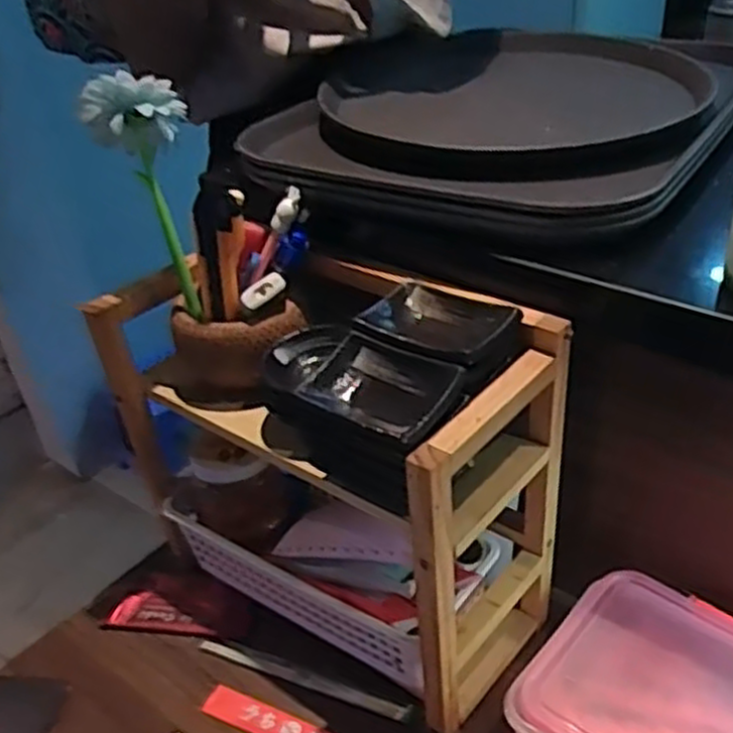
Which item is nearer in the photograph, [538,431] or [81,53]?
[538,431]

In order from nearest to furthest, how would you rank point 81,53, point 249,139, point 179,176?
point 249,139 < point 179,176 < point 81,53

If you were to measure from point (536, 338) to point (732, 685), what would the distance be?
11.38 inches

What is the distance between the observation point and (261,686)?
26.10 inches

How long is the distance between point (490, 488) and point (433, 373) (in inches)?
3.57

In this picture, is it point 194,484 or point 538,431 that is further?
point 194,484

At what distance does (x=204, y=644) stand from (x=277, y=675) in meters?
0.075

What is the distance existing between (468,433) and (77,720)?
1.460 feet

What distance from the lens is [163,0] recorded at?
79.2 cm

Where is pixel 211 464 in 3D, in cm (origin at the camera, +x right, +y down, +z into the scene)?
(-13.6, 8.7, 68.6)

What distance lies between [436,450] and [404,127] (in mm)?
430

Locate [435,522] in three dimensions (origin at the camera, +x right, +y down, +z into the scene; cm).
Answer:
(4.1, 9.4, 45.5)

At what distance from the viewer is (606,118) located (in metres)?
0.793

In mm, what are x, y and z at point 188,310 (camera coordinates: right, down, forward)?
(-142, -44, 639)

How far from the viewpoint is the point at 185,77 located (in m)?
0.854

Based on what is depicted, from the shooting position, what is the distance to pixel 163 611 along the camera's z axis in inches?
28.90

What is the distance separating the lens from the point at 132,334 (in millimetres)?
644

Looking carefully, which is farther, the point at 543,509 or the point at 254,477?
the point at 254,477

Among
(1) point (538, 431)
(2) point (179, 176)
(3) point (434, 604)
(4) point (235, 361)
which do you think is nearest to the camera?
(3) point (434, 604)

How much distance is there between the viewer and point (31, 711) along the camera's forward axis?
65.8 centimetres

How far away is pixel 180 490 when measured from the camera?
0.721m

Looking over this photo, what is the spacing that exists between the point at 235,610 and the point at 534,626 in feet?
0.912

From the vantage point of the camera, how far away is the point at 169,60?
33.14 inches
